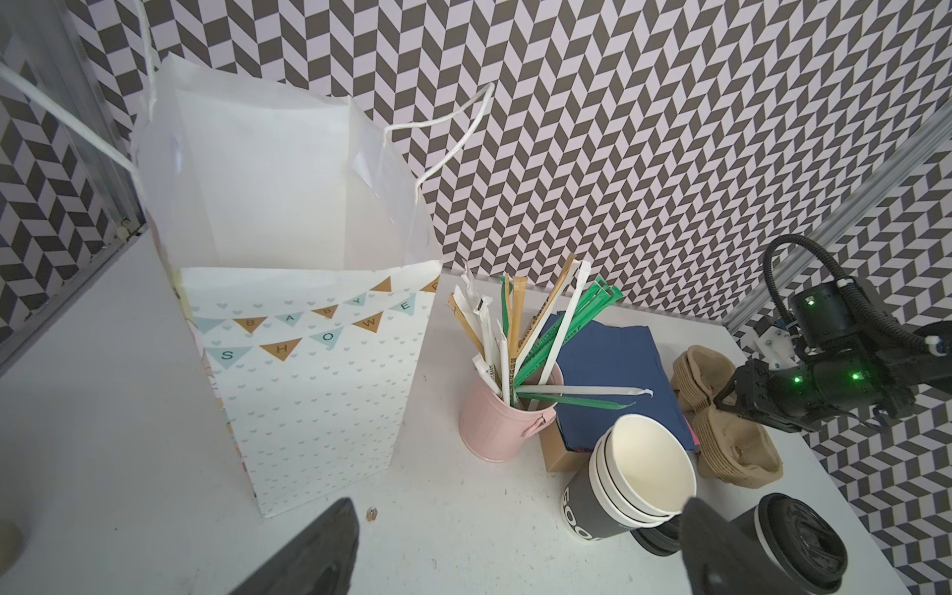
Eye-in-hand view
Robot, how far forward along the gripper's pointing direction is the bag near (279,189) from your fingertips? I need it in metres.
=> 0.258 metres
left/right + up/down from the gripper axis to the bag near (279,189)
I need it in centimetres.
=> left: 20.5 centimetres and up: 5.1 centimetres
